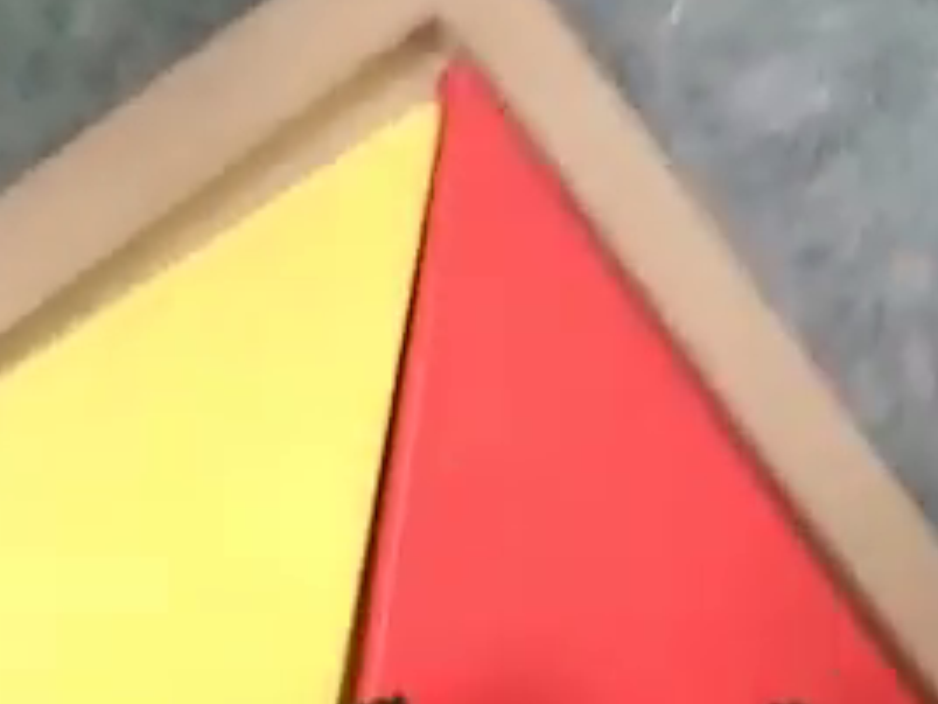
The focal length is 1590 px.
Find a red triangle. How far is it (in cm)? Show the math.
Position in the image: (600, 590)
Edge pixels: (359, 680), (725, 427)
Size in the image = sqrt((725 - 359)^2 + (680 - 427)^2) = 445 px
Actual size ≈ 4.6 cm
Distance from the camera = focal length * actual size / size in the image = 1590 * 4.6 / 445 = 16.4 cm
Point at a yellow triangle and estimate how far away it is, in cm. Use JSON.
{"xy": [103, 555], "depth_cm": 15.0}
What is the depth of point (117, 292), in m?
0.154
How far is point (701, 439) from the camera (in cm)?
16.5
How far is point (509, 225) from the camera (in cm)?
15.9
